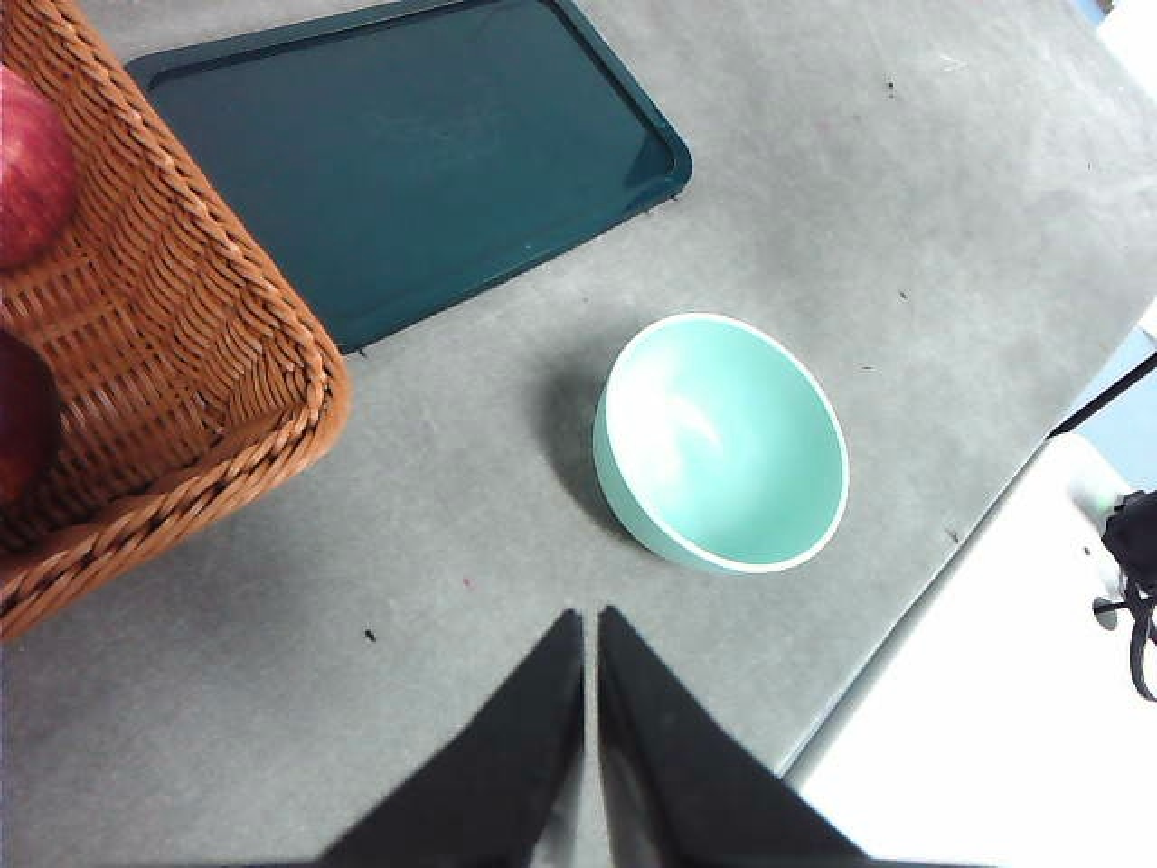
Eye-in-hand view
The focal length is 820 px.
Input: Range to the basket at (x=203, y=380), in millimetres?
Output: about 312 mm
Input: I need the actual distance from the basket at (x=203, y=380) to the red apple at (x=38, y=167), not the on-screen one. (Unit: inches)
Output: about 3.4 in
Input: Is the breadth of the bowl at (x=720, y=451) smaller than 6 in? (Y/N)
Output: Y
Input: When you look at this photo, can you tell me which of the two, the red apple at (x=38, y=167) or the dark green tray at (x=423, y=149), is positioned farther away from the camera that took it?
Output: the dark green tray
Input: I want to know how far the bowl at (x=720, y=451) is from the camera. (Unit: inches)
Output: about 16.5 in
